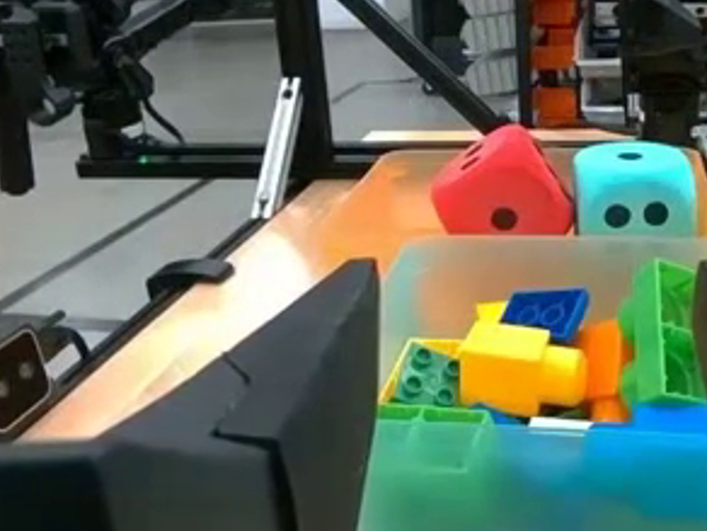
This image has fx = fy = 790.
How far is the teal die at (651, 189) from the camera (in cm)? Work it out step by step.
Real size ≈ 7.7 cm
Edge pixels: (577, 189), (696, 189)
Apparent size = 696 - 577 = 119 px
Distance from the camera = focal length · real size / apparent size = 790 · 7.7 / 119 = 51.1 cm
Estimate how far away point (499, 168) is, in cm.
51.6
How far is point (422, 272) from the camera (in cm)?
46.2
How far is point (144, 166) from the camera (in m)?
0.854
